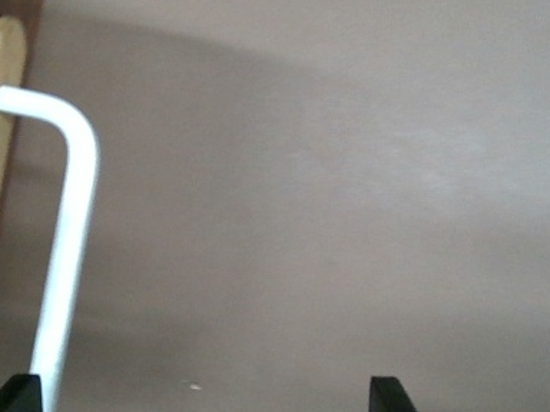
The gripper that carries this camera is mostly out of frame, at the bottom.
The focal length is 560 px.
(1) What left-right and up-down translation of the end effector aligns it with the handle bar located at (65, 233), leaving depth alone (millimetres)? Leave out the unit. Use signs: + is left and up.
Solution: [41, 51]
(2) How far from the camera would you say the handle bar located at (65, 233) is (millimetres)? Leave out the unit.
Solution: 163
